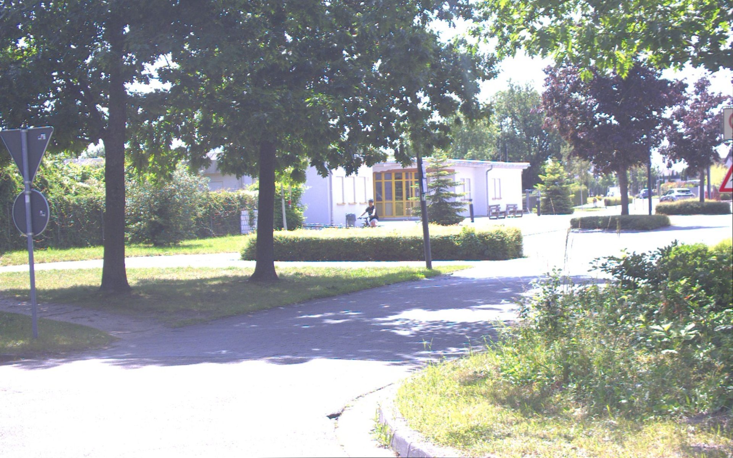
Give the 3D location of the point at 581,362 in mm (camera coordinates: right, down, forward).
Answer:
(1669, 1053, 10056)

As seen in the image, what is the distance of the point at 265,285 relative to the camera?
24623 millimetres

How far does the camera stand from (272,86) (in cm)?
2259

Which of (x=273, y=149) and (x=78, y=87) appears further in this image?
(x=273, y=149)

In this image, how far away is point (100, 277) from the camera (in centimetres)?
2800

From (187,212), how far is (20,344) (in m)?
26.1

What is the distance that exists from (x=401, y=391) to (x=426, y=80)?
13.3m

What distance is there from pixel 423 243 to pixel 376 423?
77.2 ft

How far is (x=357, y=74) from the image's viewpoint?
76.2 feet

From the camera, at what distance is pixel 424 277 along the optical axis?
26.7 m

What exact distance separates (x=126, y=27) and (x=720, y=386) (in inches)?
623

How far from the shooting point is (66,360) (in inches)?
588

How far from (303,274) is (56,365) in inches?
571

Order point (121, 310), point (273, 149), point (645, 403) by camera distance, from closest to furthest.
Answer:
point (645, 403)
point (121, 310)
point (273, 149)

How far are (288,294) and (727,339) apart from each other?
1306cm

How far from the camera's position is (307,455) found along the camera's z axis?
27.9 feet

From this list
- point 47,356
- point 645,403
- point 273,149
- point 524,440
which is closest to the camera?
point 524,440

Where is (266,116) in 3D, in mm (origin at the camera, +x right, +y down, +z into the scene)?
(-1563, -1706, 20950)

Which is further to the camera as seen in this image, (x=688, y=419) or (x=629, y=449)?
(x=688, y=419)

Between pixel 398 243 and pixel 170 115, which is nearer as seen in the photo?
pixel 170 115

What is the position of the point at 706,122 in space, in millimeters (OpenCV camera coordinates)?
(19526, -5756, 74649)

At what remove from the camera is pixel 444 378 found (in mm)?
11066

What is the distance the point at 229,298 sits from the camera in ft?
74.0
